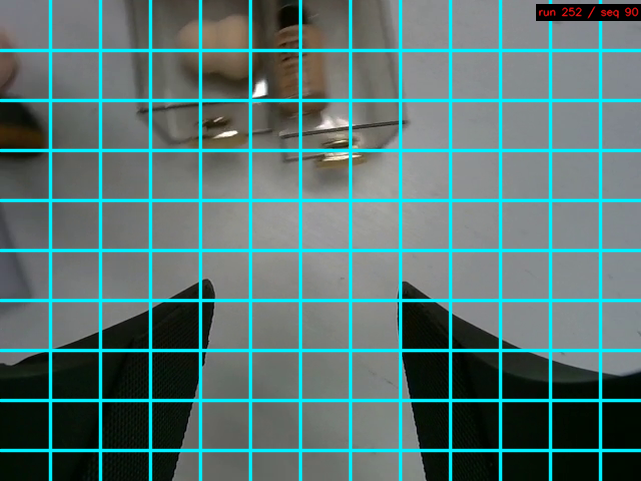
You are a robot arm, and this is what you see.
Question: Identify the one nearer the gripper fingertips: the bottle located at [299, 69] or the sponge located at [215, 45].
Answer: The bottle.

